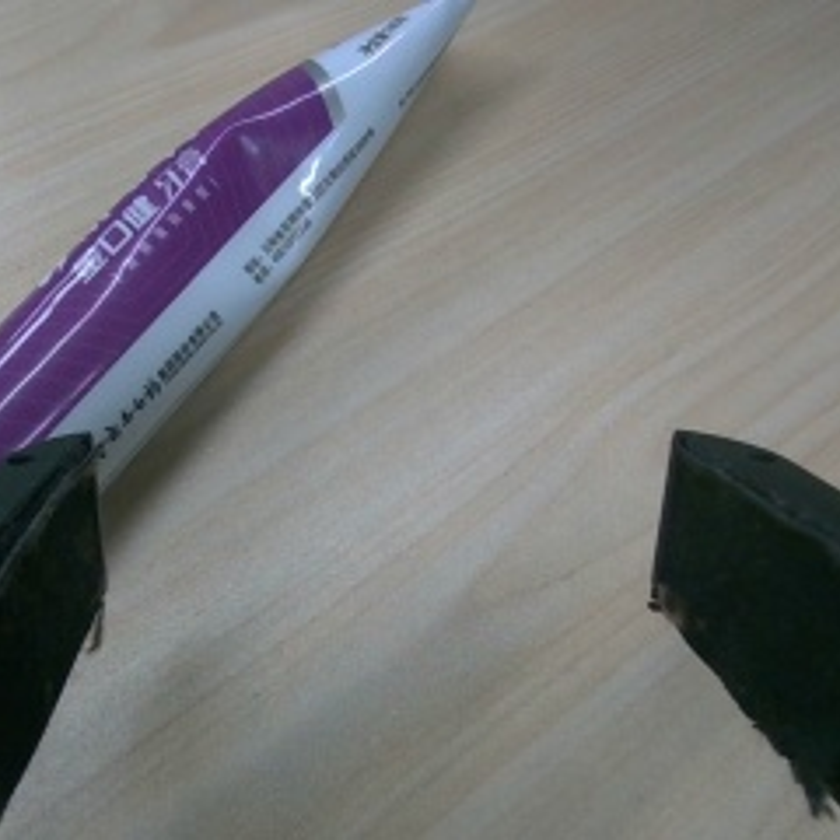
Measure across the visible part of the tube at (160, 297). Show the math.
Actual size ≈ 3.0 cm
Edge pixels: (92, 233), (219, 353)
Apparent size = sqrt((219 - 92)^2 + (353 - 233)^2) = 175 px
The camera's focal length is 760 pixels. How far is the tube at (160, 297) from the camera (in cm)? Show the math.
Distance from the camera = focal length * actual size / apparent size = 760 * 3.0 / 175 = 13.0 cm
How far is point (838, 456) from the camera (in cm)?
14.6
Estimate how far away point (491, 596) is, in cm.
13.0
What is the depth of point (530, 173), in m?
0.189
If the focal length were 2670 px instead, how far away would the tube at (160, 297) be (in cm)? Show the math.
Distance from the camera = focal length * actual size / apparent size = 2670 * 3.0 / 175 = 45.8 cm
